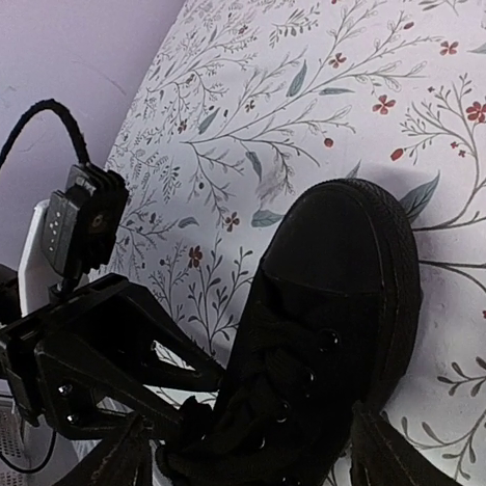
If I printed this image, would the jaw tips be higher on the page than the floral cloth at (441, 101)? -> No.
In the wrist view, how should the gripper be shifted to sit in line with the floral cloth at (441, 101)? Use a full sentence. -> The alignment correction needed for the floral cloth in the tool frame is 10.3 centimeters right and 9.0 centimeters up.
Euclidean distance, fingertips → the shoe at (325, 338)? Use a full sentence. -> Measured at the fingertips, my distance to the shoe at (325, 338) is 4.7 centimeters.
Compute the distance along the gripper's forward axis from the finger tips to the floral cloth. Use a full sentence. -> In the gripper's forward direction, the gap from the tips to the floral cloth measures 11.2 centimeters.
